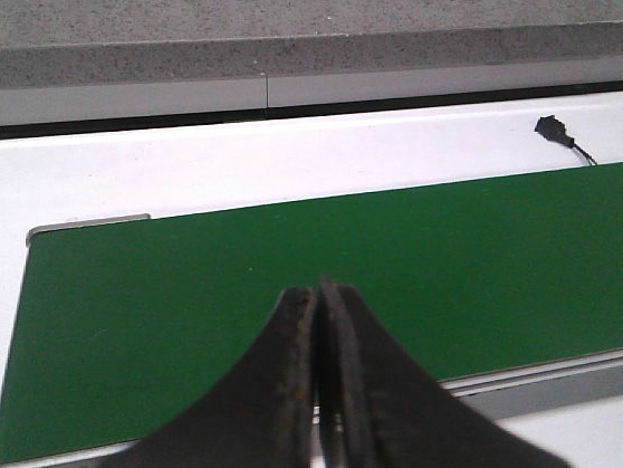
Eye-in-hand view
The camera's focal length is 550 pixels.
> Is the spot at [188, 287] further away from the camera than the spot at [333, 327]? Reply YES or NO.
YES
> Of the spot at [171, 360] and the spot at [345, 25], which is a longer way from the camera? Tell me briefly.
Looks like the spot at [345, 25].
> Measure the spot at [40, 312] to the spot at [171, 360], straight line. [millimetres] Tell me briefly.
About 86 millimeters, straight-line.
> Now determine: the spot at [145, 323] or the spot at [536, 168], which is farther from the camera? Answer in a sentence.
The spot at [536, 168] lies farther out.
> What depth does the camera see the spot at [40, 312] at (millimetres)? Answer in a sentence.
It's about 328 millimeters away.
